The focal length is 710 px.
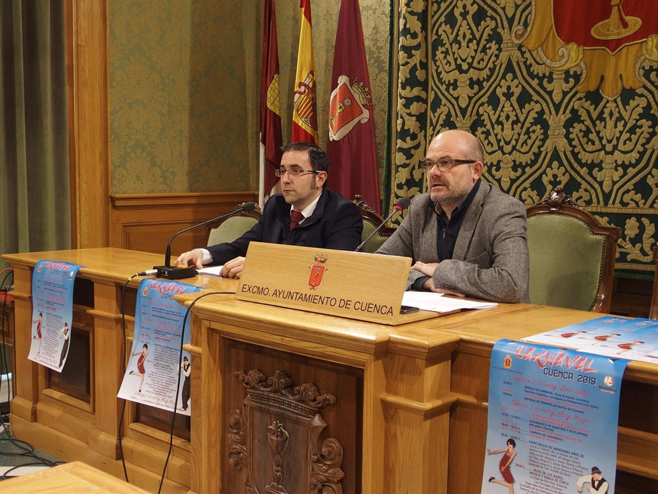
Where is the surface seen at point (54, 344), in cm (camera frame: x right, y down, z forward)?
(-104, 37, 268)

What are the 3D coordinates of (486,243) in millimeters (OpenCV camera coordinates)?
(517, -11, 2321)

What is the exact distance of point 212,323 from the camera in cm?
184

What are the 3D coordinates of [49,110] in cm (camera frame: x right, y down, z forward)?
(-164, -80, 414)

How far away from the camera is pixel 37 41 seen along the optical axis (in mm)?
4084

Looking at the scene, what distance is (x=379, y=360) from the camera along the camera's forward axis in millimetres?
1532

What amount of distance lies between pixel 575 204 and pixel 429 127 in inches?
51.0

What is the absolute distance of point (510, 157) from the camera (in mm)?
3583

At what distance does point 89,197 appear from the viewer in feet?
13.9

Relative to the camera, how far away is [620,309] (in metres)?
3.39

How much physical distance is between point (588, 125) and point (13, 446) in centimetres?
292

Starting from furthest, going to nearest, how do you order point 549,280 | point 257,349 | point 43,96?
point 43,96
point 549,280
point 257,349

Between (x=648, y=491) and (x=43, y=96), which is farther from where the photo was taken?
(x=43, y=96)

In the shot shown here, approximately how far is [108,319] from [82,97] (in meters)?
2.11

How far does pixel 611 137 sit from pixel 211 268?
1935 millimetres

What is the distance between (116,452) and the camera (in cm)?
247

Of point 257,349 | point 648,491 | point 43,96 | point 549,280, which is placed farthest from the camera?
point 43,96

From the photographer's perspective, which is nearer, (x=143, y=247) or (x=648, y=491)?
(x=648, y=491)

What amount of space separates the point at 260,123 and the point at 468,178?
2.49 metres

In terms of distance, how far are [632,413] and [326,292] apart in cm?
73

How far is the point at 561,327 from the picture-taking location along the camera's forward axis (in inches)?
66.0

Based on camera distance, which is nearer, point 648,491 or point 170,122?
point 648,491

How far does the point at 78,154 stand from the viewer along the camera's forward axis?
4.19 metres
